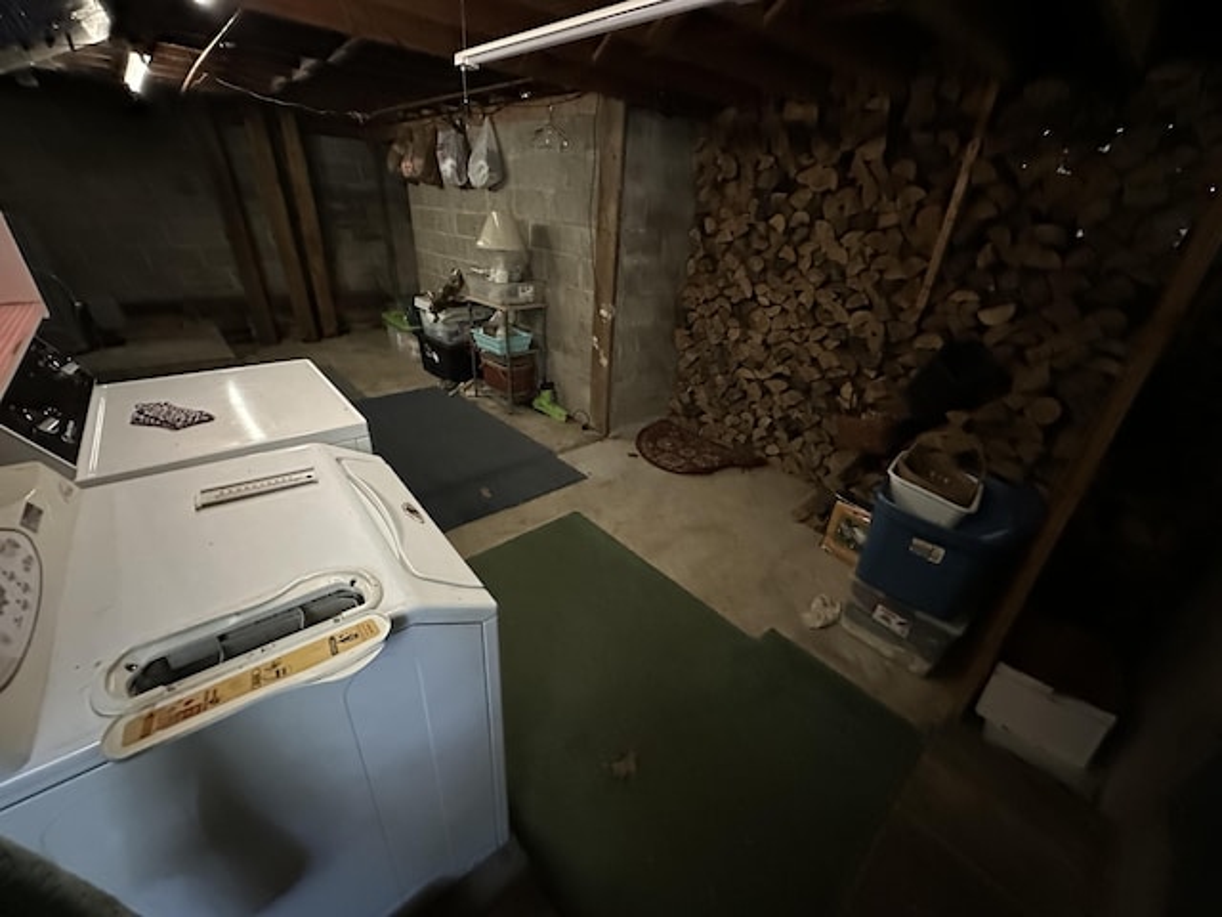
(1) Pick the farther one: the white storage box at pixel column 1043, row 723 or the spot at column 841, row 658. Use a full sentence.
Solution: Comparing how far the white storage box at pixel column 1043, row 723 and the spot at column 841, row 658 are from the camera, the farther is the spot at column 841, row 658.
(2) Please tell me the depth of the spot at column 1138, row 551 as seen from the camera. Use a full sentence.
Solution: In camera coordinates, the spot at column 1138, row 551 has a depth of 179.3 centimetres.
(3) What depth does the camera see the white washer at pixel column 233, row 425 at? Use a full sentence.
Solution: The white washer at pixel column 233, row 425 has a depth from the camera of 151.4 centimetres.
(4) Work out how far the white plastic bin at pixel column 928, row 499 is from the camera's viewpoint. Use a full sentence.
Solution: The distance from the camera to the white plastic bin at pixel column 928, row 499 is 170.9 centimetres.
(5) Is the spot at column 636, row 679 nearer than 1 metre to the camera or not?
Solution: nope
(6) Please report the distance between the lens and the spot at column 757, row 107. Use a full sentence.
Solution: Looking through the camera, the spot at column 757, row 107 is about 247.1 centimetres away.
